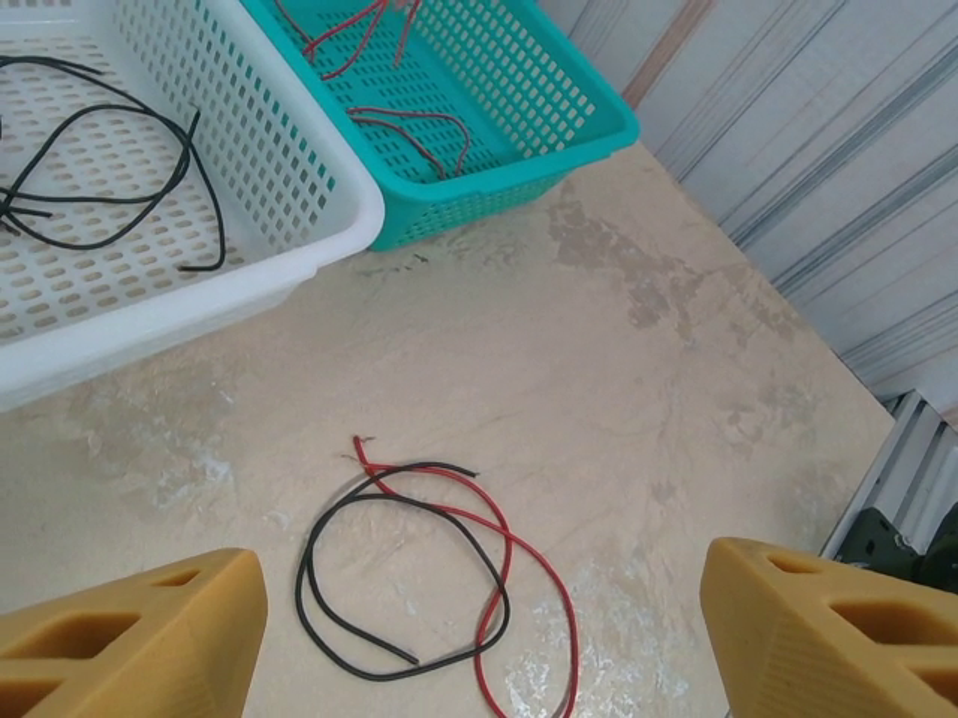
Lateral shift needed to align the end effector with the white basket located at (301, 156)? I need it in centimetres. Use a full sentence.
The left/right gap between the gripper fingers and the white basket located at (301, 156) measures 10.4 cm to the left.

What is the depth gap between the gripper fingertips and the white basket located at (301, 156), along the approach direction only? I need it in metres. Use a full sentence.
The approach depth from the fingertips to the white basket located at (301, 156) is about 0.289 m.

